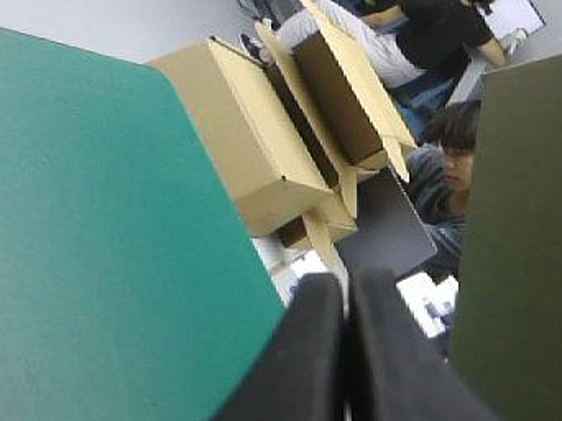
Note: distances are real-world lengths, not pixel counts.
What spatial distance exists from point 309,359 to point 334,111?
186.8 cm

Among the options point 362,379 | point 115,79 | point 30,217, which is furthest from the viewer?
point 115,79

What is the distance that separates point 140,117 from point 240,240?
0.187 metres

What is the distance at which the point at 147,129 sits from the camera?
0.910m

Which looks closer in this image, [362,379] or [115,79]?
[362,379]

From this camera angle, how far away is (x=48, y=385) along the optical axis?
22.74 inches

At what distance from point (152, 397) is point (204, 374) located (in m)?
0.090

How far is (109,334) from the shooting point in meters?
0.662

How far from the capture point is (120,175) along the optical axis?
2.645 feet

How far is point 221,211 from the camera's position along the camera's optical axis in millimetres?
968

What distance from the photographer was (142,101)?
0.941m

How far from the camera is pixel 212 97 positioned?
4.687ft

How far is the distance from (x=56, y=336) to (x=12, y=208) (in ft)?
0.347

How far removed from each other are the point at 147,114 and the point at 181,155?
6.3 cm

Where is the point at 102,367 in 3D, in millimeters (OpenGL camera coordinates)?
(-131, -115, -635)

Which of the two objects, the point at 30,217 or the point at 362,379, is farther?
the point at 30,217

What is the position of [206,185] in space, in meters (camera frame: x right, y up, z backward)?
(-0.088, 0.031, -0.970)

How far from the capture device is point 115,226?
0.752 m

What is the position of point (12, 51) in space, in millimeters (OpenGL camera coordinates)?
(-245, 146, -755)

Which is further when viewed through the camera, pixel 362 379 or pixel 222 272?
pixel 222 272

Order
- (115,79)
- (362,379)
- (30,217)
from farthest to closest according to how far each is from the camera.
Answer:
(115,79) > (30,217) > (362,379)

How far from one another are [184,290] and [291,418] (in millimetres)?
728

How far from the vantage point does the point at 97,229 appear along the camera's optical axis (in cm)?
72.3
